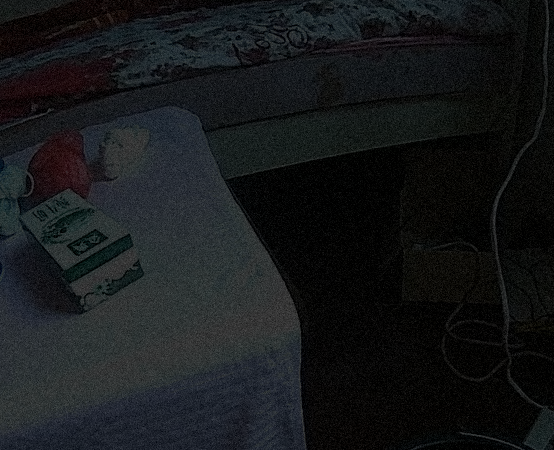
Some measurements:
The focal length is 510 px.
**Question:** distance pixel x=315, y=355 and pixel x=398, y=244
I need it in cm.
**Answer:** around 27.6 cm

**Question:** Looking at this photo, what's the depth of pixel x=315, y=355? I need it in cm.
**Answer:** around 87.2 cm

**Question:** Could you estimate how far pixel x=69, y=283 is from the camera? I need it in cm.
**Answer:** around 31.7 cm

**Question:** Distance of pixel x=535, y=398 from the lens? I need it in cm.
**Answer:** around 71.9 cm

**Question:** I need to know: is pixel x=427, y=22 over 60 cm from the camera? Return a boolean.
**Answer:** true

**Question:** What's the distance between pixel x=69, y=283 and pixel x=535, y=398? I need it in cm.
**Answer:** around 72.3 cm

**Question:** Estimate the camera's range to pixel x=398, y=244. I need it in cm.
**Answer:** around 98.0 cm

